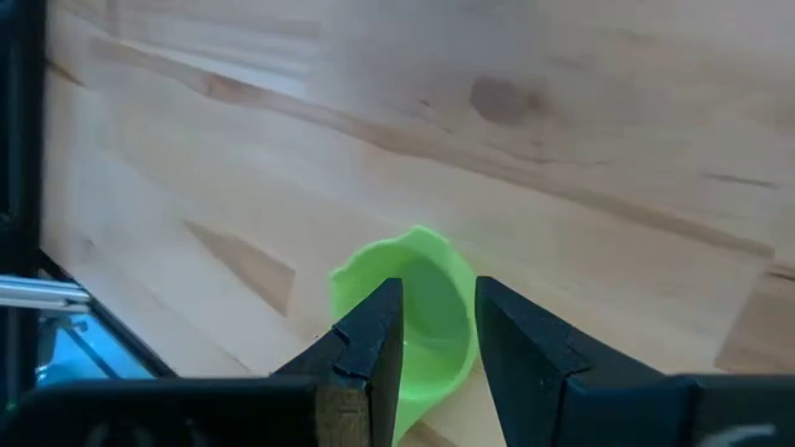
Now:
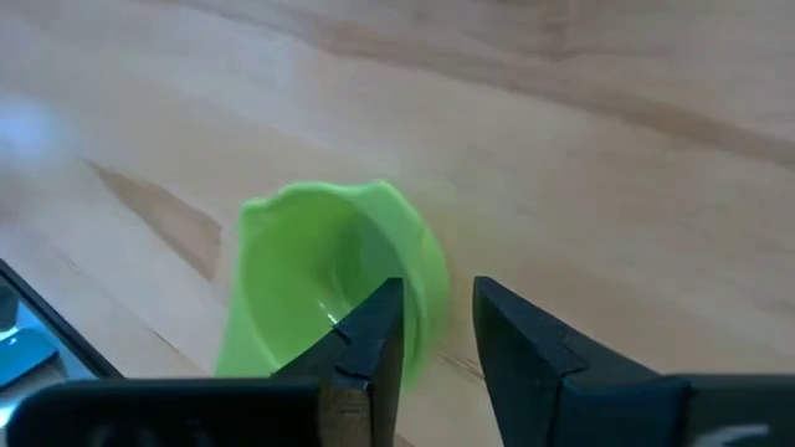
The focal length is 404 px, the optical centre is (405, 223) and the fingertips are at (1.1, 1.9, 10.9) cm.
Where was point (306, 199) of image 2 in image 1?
[374, 254]
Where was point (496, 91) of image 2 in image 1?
[503, 182]
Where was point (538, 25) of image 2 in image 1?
[527, 141]
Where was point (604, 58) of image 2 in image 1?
[573, 166]
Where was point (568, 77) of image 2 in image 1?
[550, 176]
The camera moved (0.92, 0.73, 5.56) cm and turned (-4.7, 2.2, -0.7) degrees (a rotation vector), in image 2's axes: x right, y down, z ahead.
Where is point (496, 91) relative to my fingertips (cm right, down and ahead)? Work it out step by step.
Same point in image 1: (503, 182)
Lens distortion: small
Without the rotation = (503, 182) rotated by (4.7, -2.2, 0.7) degrees = (488, 150)
Disparity in y = 150 - 91 = 59 px
Pixels from centre = 150 - 223 = -73 px
Depth = (focal length * move down - pixels from centre * move ahead) / disparity = (404 * 0.73 - (-73) * 5.56) / 59 = (294.92 - (-405.88)) / 59 = 700.8 / 59 = 11.9 cm
Right of the camera = (x - centre x) * depth / focal length = (496 - 405) * 11.9 / 404 = 2.7 cm
Down from the camera = (y - centre y) * depth / focal length = (91 - 223) * 11.9 / 404 = -3.9 cm
Offset = (right, down, depth) - fingertips = (2.7, -3.9, 11.9) - (1.1, 1.9, 10.9) = (1.6, -5.8, 1.0) cm
Is that point where the fingertips would close? no
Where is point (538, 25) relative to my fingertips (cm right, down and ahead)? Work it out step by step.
Same point in image 1: (527, 141)
Lens distortion: small
Without the rotation = (527, 141) rotated by (4.7, -2.2, 0.7) degrees = (514, 108)
Disparity in y = 108 - 25 = 83 px
Pixels from centre = 108 - 223 = -115 px
Depth = (focal length * move down - pixels from centre * move ahead) / disparity = (404 * 0.73 - (-115) * 5.56) / 83 = (294.92 - (-639.4)) / 83 = 934.32 / 83 = 11.3 cm
Right of the camera = (x - centre x) * depth / focal length = (538 - 405) * 11.3 / 404 = 3.7 cm
Down from the camera = (y - centre y) * depth / focal length = (25 - 223) * 11.3 / 404 = -5.5 cm
Offset = (right, down, depth) - fingertips = (3.7, -5.5, 11.3) - (1.1, 1.9, 10.9) = (2.6, -7.4, 0.4) cm
Is that point where the fingertips would close? no
